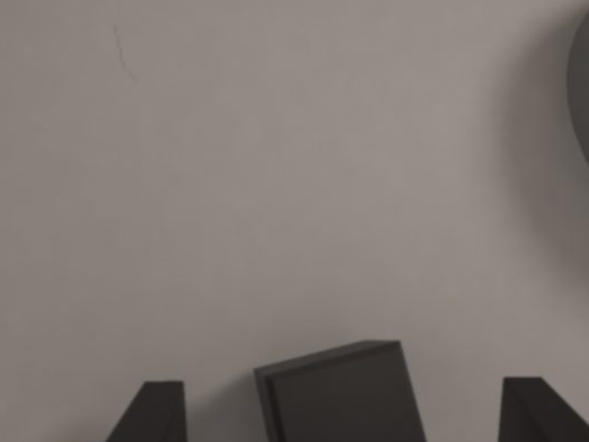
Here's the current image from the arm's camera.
Estimate the distance from the camera to the cube at (344, 413). -> 0.106 m
If you stretched a string from the cube at (344, 413) straight to the spot at pixel (263, 27), how long would it be? -> 0.108 m
How far does the spot at pixel (465, 372) lie from the point of view of this shot? -> 0.142 m
Work out how far the spot at pixel (476, 415) is from the camera's viewpoint. -> 0.140 m
Compute the depth of the spot at pixel (142, 64) in camera coordinates. -> 0.146 m
Depth estimate for the spot at pixel (263, 27), please. -> 0.154 m
